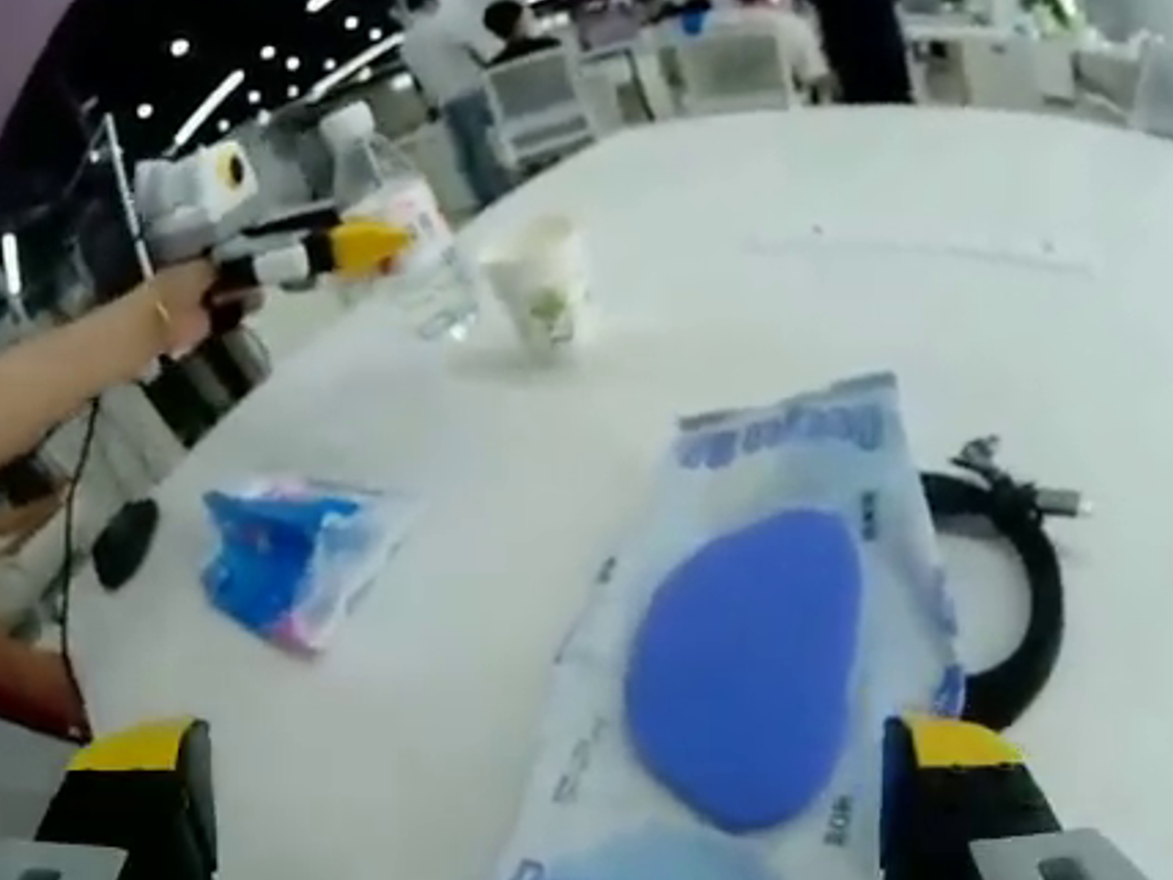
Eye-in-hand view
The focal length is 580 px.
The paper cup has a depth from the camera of 34 centimetres.
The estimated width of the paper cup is 6 centimetres.
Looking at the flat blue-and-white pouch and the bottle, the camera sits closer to the flat blue-and-white pouch.
